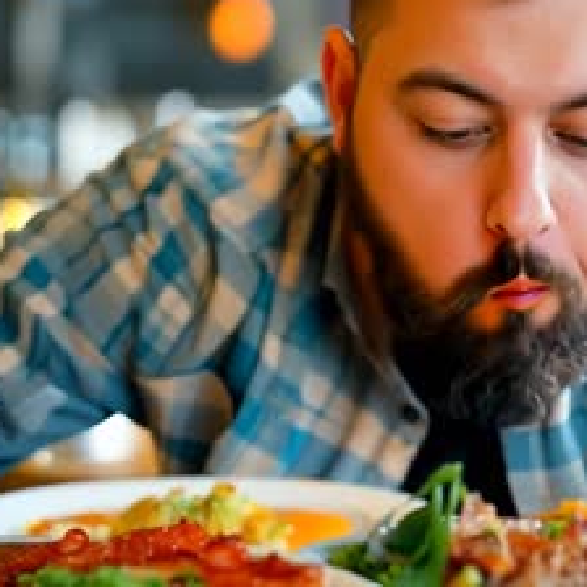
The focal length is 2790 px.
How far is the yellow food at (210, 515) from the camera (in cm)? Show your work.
Opposite edges: (40, 519), (347, 534)
True size ≈ 13.8 cm
Size in pixels = √((347 − 40)² + (534 − 519)²) = 307 px
Distance = focal length × true size ÷ size in pixels = 2790 × 13.8 ÷ 307 = 125.4 cm
